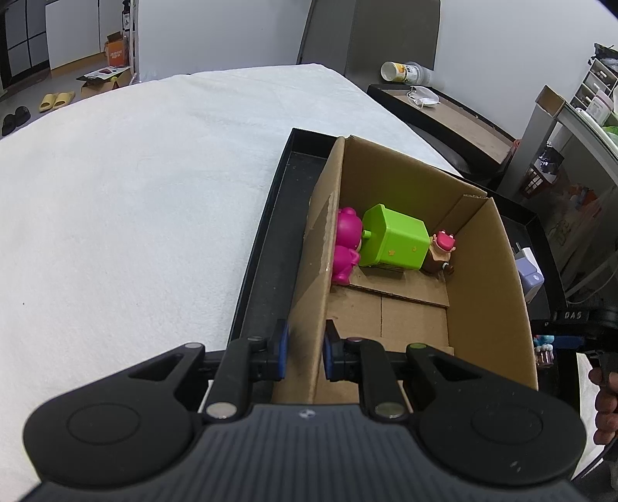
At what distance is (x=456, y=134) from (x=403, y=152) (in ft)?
0.62

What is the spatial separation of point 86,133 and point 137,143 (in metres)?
0.12

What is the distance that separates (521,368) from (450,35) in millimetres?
1088

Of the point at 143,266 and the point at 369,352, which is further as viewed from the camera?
the point at 143,266

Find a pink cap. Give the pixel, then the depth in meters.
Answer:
[445, 240], 0.249 meters

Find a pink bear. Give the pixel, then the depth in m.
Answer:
(346, 247), 0.232 m

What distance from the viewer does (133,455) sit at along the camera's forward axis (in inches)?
1.56

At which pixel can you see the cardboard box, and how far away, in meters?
[492,296], 0.199 meters

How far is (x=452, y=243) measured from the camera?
249 mm

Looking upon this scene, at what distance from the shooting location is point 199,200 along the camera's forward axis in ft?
0.94

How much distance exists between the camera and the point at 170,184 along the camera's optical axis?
0.29 m

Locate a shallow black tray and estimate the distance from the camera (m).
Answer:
[266, 247], 0.265 m

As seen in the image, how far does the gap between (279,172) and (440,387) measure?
0.28 m

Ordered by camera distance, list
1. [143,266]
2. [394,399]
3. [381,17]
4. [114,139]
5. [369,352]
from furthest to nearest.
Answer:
[381,17] → [114,139] → [143,266] → [369,352] → [394,399]

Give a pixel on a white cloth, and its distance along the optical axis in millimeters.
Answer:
(134, 212), 261 millimeters

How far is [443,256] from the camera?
25.9cm

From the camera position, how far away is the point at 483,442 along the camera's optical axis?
0.04 meters

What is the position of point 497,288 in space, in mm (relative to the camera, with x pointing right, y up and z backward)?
(155, -23, -195)

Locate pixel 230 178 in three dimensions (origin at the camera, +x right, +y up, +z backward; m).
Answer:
(-0.087, 0.092, -0.314)

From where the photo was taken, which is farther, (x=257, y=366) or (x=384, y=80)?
(x=384, y=80)

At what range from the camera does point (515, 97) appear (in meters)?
0.62

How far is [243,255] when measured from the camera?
10.22 inches
